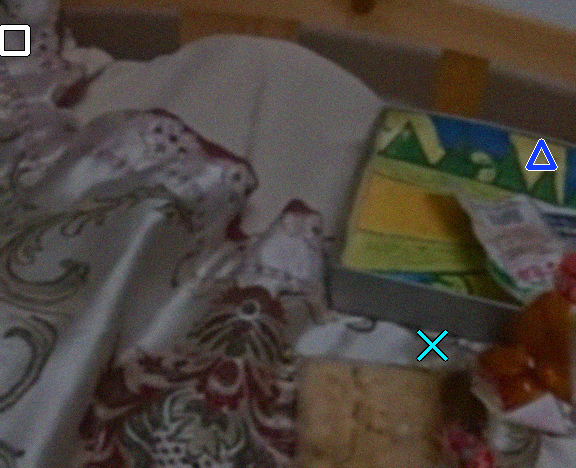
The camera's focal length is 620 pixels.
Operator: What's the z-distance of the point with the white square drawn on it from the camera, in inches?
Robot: 19.2in.
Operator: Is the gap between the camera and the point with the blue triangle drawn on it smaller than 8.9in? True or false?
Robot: False.
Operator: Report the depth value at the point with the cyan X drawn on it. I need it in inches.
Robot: 14.1in.
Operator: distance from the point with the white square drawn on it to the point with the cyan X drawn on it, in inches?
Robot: 16.5in.
